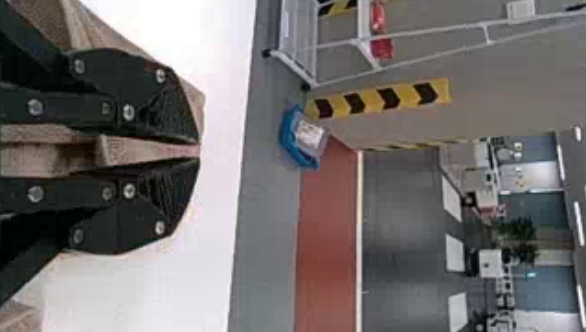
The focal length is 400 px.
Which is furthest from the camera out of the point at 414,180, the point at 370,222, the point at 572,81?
the point at 414,180

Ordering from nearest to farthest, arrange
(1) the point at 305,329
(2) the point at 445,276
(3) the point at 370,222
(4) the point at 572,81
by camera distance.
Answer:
1. (4) the point at 572,81
2. (1) the point at 305,329
3. (3) the point at 370,222
4. (2) the point at 445,276

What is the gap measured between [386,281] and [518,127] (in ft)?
5.717

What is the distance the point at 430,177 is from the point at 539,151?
323.81 inches

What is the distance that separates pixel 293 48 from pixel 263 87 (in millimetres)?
281

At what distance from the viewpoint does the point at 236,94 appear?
401 mm

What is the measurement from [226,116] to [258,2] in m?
1.736

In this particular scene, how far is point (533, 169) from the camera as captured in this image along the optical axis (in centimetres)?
1149.7

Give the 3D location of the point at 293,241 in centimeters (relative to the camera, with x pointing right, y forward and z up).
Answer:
(0.5, 206.6, -38.3)

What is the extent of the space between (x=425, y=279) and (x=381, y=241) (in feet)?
5.501

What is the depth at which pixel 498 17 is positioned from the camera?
5.963 ft

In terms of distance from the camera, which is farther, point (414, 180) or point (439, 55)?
point (414, 180)

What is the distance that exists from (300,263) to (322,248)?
26.4 centimetres

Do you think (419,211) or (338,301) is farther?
(419,211)

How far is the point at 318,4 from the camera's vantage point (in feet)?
7.730

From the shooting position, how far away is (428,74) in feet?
6.326

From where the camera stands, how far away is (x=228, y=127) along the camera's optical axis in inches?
15.31

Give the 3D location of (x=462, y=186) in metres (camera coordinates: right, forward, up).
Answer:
(3.419, 7.790, -0.413)

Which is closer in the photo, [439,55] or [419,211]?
[439,55]

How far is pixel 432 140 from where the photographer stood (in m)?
2.533

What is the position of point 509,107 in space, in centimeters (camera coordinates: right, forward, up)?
(113.3, 196.9, 30.6)

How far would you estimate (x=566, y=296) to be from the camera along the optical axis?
11.409 metres

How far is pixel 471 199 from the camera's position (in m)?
8.375
